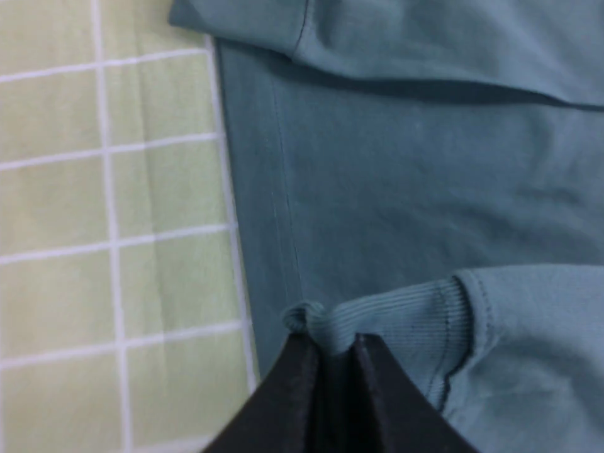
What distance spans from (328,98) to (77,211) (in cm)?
11.4

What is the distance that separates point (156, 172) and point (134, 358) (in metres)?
0.076

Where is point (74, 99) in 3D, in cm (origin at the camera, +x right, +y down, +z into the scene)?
(-9.8, -5.5, 25.1)

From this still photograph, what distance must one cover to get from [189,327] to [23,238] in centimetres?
7.7

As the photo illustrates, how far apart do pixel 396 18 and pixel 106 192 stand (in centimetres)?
14.2

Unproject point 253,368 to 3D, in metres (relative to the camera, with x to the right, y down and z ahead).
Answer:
(-0.019, 0.055, 0.218)

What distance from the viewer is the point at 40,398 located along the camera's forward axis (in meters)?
0.216

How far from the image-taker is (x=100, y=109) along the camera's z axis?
24.9 cm

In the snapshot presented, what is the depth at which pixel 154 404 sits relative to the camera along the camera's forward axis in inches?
8.47

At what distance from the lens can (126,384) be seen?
0.217m

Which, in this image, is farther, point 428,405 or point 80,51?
point 80,51

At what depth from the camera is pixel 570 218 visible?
218mm

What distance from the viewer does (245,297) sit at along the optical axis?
0.226 metres

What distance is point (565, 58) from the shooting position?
234 mm

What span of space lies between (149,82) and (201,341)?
0.379 ft

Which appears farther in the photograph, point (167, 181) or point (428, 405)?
point (167, 181)

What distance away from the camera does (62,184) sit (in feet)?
0.786

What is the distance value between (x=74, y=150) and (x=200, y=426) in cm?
12.5

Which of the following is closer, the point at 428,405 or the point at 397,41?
the point at 428,405

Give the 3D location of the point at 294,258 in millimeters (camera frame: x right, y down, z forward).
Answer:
(-3, 13, 224)

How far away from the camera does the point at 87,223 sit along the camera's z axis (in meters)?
0.235

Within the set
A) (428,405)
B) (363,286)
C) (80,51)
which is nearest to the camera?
(428,405)

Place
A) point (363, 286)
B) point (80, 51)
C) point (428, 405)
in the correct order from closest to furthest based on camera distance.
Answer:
point (428, 405) → point (363, 286) → point (80, 51)
